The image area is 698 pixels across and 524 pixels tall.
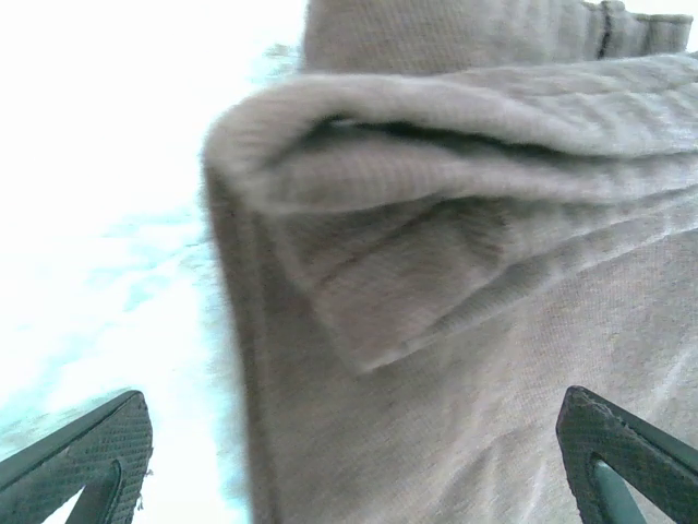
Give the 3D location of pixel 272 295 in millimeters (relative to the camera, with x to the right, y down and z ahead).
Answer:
(-20, 8, 112)

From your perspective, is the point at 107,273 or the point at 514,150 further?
the point at 514,150

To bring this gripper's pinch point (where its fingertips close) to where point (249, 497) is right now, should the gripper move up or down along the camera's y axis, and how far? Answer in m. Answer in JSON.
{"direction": "down", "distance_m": 0.029}

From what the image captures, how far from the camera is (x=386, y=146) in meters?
0.10

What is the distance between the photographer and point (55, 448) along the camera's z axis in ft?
0.22

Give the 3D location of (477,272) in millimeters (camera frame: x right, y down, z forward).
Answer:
(38, 2, 125)

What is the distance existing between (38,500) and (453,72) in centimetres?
13.3

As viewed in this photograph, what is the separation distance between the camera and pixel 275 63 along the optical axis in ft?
0.36

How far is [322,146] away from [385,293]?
4.3 cm

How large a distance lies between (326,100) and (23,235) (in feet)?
0.23

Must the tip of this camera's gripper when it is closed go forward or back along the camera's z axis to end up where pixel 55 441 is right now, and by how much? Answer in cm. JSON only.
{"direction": "back", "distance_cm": 2.6}

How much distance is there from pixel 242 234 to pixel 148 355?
0.04 meters

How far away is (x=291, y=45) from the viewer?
11.2 cm

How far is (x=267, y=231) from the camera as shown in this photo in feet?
0.35

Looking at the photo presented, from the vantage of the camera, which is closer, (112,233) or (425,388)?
(112,233)

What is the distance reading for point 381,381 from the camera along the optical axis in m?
0.13

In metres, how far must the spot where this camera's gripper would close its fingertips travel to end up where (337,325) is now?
0.03

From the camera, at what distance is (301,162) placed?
0.10 m

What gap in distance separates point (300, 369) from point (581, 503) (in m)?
0.07

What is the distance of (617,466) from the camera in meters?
0.07

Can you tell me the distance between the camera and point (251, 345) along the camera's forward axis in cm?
11.2

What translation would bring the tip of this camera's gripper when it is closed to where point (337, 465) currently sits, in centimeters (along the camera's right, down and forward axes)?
(-0.5, 2.7, 3.2)

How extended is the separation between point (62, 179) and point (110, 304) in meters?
0.03

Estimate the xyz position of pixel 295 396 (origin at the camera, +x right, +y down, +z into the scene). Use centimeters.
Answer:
(-1.5, 3.7, 12.0)

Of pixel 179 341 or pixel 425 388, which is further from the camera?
pixel 425 388
